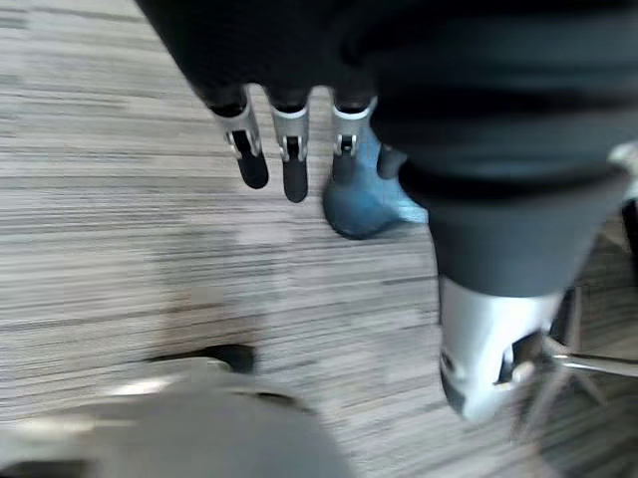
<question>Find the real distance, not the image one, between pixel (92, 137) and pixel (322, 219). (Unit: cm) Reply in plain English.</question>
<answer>Taking depth into account, pixel (92, 137) and pixel (322, 219) are 42.9 cm apart.</answer>
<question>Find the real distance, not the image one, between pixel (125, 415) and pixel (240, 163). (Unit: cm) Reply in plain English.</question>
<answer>Taking depth into account, pixel (125, 415) and pixel (240, 163) are 15.7 cm apart.</answer>
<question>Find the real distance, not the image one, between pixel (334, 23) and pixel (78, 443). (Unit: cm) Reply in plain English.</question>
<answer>Taking depth into account, pixel (334, 23) and pixel (78, 443) are 21.5 cm apart.</answer>
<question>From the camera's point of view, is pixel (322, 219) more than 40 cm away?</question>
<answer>yep</answer>
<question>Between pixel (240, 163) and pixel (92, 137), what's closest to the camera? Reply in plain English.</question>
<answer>Between pixel (92, 137) and pixel (240, 163), the nearer to the camera turns out to be pixel (240, 163).</answer>
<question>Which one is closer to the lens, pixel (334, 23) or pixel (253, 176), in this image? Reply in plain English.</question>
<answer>Out of pixel (334, 23) and pixel (253, 176), closest to the camera is pixel (334, 23).</answer>
